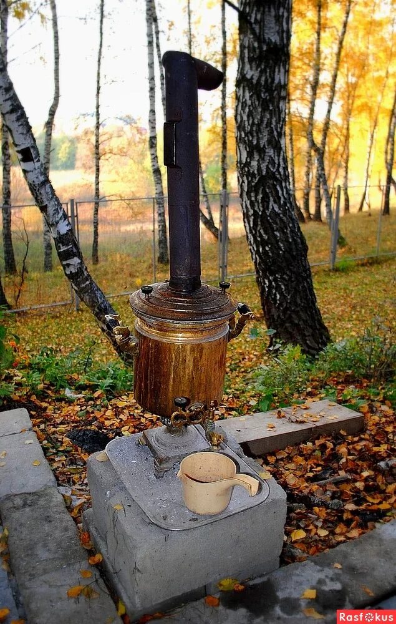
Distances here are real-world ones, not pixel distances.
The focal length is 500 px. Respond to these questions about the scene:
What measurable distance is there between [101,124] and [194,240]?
13642 millimetres

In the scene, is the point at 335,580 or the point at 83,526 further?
the point at 83,526

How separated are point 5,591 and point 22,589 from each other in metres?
0.15

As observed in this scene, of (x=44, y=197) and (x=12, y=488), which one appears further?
(x=44, y=197)

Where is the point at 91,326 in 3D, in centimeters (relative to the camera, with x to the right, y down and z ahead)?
(-184, 24, 856)

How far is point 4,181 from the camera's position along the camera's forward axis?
35.5 feet

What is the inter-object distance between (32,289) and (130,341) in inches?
297

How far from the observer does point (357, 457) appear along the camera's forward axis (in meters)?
3.33

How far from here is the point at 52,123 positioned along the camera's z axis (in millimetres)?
12234

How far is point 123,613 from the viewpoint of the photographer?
7.00 feet

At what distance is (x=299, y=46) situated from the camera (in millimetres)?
16922

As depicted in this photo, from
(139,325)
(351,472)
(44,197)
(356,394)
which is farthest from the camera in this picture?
(44,197)

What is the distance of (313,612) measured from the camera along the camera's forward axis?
6.73 feet

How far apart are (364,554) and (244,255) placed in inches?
414

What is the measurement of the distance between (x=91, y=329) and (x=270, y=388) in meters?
4.56

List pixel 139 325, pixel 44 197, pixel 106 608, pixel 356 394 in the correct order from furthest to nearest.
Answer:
pixel 44 197, pixel 356 394, pixel 139 325, pixel 106 608

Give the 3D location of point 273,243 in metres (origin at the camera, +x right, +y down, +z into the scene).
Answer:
(0.85, -0.77, 5.57)

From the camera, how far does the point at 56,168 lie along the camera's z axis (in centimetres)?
2217

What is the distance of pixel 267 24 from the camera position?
201 inches

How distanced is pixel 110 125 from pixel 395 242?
10385mm

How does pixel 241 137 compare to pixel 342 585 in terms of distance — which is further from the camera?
pixel 241 137

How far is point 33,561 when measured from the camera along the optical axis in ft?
7.63

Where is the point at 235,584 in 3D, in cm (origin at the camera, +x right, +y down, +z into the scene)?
(17, 124, 225)
